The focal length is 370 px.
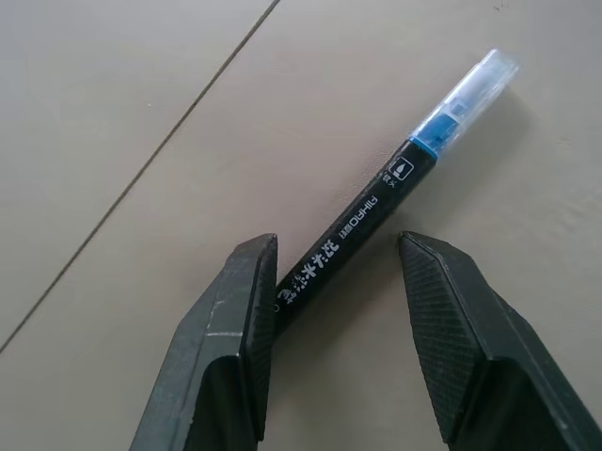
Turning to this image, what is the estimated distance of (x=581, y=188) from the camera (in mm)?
95

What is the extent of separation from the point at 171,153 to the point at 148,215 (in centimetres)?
2.1

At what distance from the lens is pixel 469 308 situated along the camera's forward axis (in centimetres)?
6.6

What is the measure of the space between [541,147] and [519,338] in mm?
62

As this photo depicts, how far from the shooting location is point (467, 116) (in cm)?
9.4

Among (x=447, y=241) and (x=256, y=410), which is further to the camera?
(x=447, y=241)

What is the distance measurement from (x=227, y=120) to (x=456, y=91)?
6.7 cm

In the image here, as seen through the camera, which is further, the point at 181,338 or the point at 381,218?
the point at 381,218

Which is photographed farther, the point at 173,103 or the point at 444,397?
the point at 173,103

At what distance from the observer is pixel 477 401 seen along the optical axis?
62 millimetres

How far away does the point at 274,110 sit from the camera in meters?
0.114

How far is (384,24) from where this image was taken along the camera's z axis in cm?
10.9

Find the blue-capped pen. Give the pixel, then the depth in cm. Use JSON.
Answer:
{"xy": [395, 183], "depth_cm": 9.4}

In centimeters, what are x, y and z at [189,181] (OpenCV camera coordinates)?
(-3.5, -1.5, 11.7)

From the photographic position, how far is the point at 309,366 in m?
0.101

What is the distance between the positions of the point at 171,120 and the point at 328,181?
56 millimetres

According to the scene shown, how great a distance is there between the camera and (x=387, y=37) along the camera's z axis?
108mm

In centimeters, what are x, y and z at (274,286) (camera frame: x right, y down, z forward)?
(-0.8, 1.6, 10.4)
